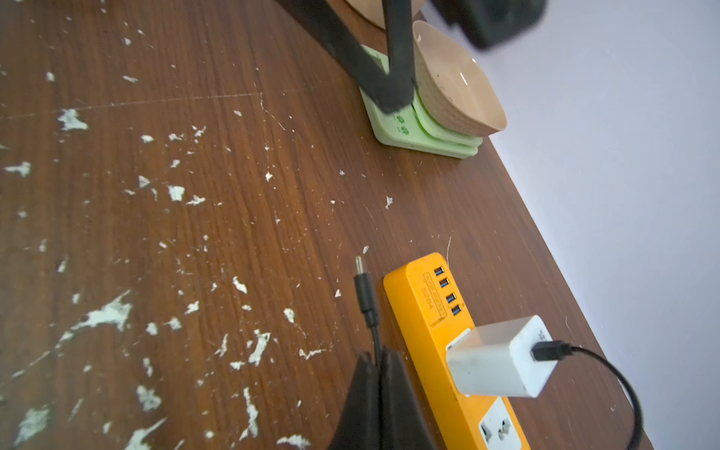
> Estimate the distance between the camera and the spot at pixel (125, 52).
7.3 in.
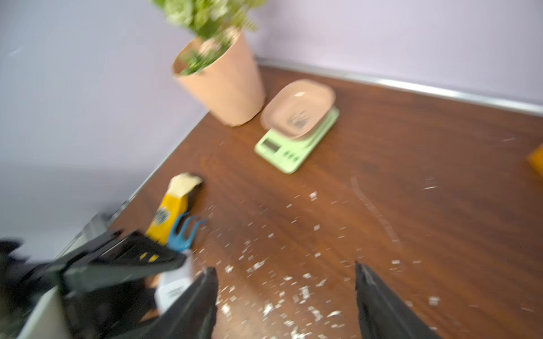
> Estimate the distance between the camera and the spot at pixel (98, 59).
19.3 in.
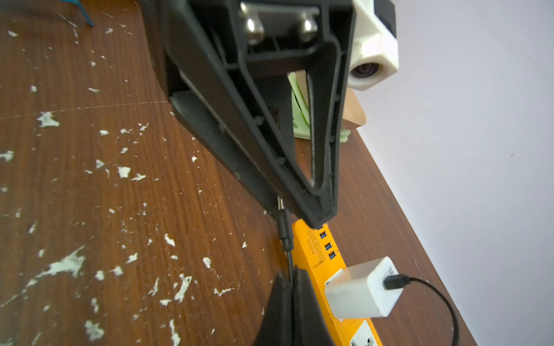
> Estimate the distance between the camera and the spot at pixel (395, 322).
10.4 in.
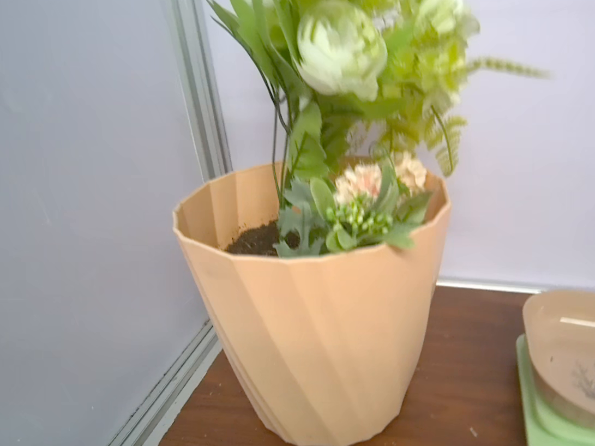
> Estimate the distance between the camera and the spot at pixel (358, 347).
8.7 in.
